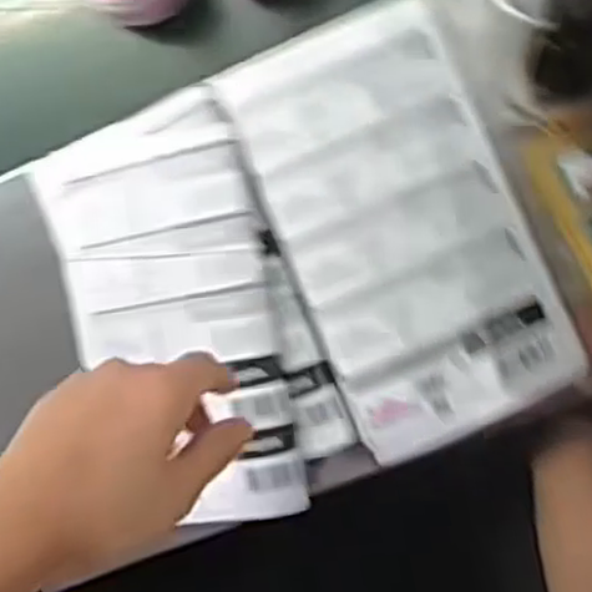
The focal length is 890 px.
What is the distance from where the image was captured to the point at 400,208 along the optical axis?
0.523m

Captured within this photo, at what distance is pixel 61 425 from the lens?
0.371 metres

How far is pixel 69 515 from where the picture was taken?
353mm

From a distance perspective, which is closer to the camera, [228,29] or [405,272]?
[405,272]

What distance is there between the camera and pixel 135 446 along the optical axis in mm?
371

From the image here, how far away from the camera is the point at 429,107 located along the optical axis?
528mm

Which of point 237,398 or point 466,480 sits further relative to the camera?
point 466,480

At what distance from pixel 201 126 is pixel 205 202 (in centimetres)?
4.6

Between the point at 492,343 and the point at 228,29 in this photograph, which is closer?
the point at 492,343

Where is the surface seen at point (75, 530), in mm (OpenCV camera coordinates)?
(-82, 87, 353)

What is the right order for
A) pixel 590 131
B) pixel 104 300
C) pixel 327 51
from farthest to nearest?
1. pixel 104 300
2. pixel 327 51
3. pixel 590 131

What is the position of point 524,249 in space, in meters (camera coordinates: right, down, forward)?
(0.137, -0.028, 0.529)

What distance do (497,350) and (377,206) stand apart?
0.364 ft

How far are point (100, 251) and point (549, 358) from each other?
11.12 inches

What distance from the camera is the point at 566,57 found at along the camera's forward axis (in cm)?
43.8

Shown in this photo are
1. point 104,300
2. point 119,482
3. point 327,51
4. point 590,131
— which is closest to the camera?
point 119,482

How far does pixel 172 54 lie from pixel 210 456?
348 mm

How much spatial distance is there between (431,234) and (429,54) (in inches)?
4.30

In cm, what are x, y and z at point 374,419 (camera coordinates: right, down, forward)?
(4.6, 7.0, 52.9)

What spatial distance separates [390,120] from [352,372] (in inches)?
5.98

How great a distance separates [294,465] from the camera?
55.2 cm

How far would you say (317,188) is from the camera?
0.523 m

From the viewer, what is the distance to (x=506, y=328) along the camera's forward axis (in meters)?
0.529
